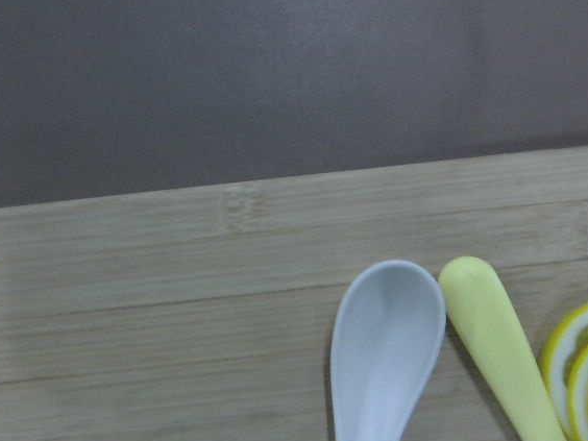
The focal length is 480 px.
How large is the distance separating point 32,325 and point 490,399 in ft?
0.555

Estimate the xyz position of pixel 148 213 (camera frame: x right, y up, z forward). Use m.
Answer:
(-0.054, 0.003, 0.177)

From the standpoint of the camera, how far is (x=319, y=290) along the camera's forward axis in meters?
0.177

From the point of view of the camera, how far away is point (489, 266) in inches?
6.81

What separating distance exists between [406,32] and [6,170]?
0.564ft

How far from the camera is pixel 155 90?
195 mm

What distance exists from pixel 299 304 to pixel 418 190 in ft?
0.201

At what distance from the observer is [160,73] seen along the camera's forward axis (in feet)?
0.642

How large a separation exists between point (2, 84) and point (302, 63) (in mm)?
122

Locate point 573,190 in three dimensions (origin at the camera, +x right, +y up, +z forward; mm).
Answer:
(105, 11, 182)

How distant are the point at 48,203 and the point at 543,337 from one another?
0.189 metres

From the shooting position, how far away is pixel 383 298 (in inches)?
6.43

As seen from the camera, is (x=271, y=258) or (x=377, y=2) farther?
(x=377, y=2)

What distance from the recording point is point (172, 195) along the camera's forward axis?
6.99 inches

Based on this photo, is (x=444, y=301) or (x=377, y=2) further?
(x=377, y=2)

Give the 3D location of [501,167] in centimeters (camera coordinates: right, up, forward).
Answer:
(7.8, 2.0, 18.1)

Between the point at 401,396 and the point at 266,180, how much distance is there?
8.9 cm

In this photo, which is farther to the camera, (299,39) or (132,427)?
(299,39)

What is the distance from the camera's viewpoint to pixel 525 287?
179 millimetres

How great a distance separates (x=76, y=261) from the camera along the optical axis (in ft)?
0.575

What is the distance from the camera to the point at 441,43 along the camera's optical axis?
7.88 inches
